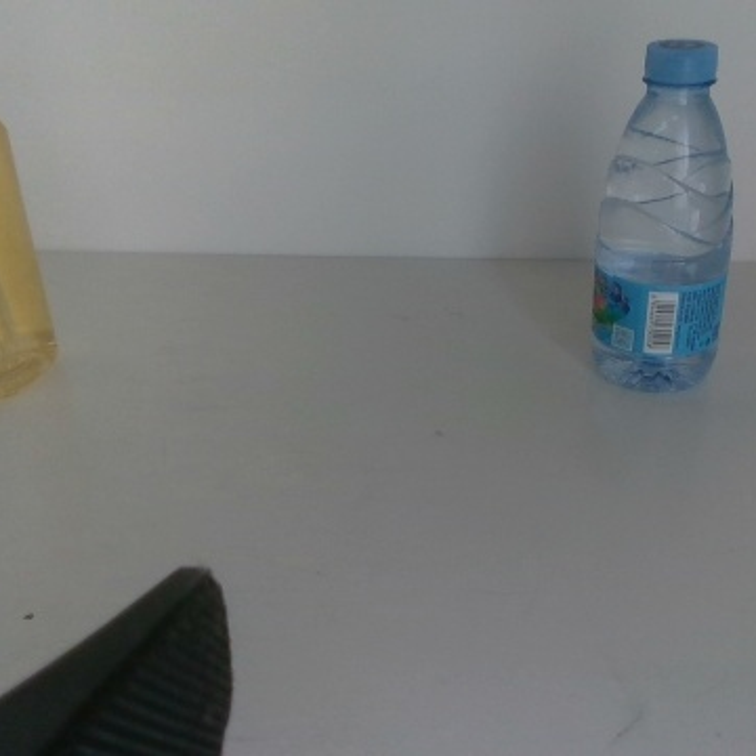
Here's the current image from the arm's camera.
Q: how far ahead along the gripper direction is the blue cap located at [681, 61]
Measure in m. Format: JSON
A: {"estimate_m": 0.337}
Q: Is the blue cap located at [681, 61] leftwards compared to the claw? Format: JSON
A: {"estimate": false}
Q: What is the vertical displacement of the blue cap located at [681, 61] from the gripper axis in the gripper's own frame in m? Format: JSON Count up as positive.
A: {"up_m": 0.056}
